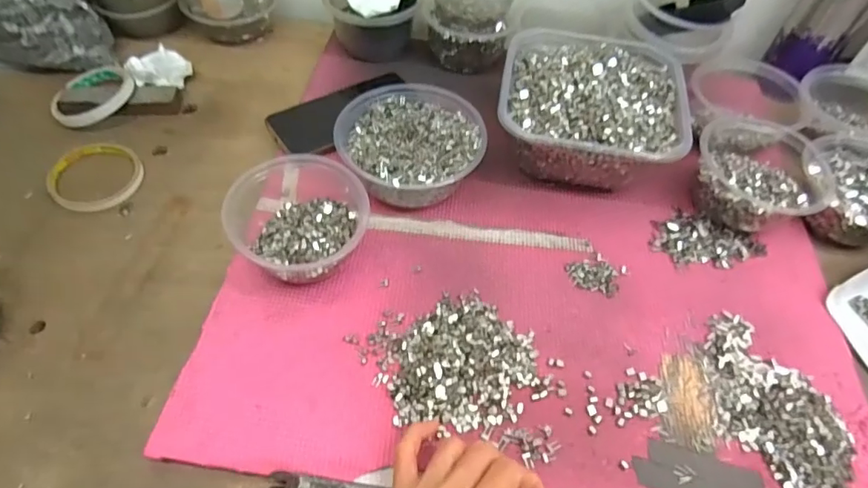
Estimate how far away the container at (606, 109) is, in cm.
52.7
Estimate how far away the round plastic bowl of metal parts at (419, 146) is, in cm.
50.3
